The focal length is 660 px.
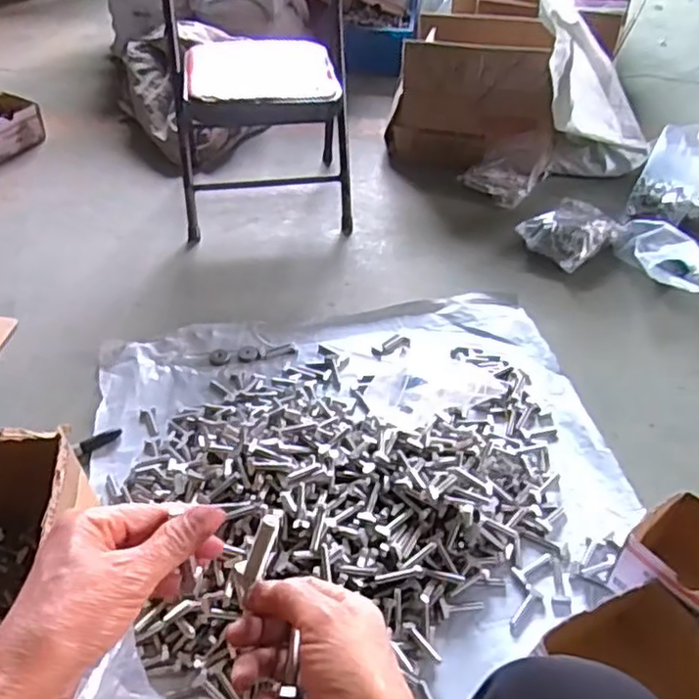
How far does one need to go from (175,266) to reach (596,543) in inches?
33.99

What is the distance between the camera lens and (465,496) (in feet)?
2.592

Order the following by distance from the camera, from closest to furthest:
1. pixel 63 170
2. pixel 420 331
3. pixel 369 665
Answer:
pixel 369 665, pixel 420 331, pixel 63 170

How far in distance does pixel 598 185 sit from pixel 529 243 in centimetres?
43.3

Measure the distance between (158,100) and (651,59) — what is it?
1.554 metres

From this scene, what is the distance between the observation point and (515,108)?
1380 mm

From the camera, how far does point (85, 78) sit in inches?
73.99

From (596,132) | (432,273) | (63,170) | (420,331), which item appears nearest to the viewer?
(420,331)

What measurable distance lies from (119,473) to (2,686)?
0.638 metres

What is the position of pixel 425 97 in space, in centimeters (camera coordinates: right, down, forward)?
(16.8, -55.8, 145.4)

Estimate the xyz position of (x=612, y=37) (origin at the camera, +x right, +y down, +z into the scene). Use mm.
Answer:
(613, -727, 1533)

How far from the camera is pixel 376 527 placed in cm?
77.1

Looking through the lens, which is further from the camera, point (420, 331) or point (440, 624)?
point (420, 331)

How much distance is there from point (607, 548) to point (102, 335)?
821 mm

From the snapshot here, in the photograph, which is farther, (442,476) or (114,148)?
(114,148)

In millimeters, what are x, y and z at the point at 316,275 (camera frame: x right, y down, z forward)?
(-61, -137, 1219)

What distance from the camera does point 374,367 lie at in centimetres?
103.6

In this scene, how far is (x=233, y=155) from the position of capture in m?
1.540

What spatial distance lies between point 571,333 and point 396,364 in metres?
0.314

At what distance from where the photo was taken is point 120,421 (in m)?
0.955

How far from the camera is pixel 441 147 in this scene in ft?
4.872

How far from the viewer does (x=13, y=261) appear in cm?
122.2
